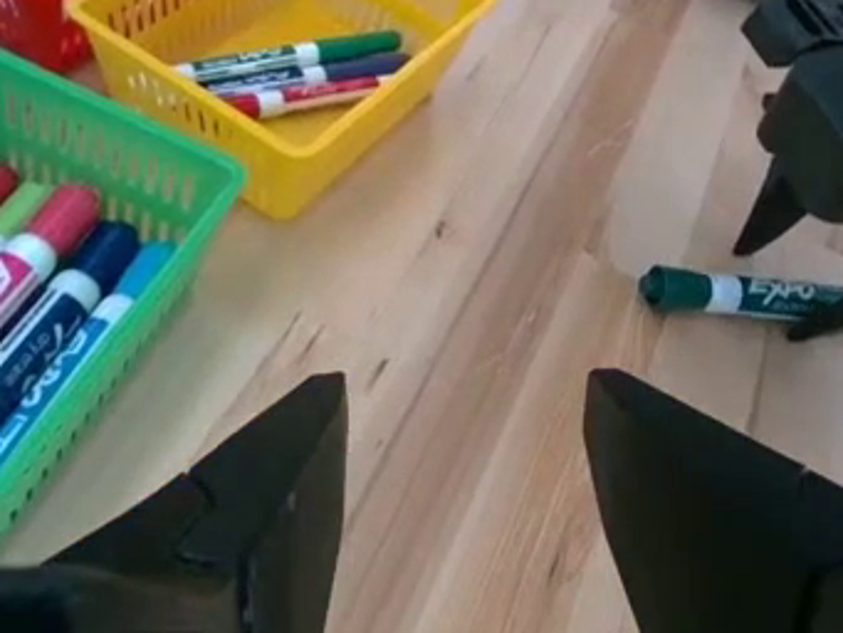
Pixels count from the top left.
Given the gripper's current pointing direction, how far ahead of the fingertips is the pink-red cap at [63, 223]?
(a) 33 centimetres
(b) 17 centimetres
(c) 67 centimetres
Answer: b
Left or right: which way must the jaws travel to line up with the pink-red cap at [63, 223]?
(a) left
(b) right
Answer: a
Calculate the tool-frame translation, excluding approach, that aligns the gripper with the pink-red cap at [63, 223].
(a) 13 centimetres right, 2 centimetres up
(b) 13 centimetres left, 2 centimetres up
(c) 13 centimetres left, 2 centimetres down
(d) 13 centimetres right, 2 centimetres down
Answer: c
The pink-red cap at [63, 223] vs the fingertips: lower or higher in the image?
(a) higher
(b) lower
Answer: a
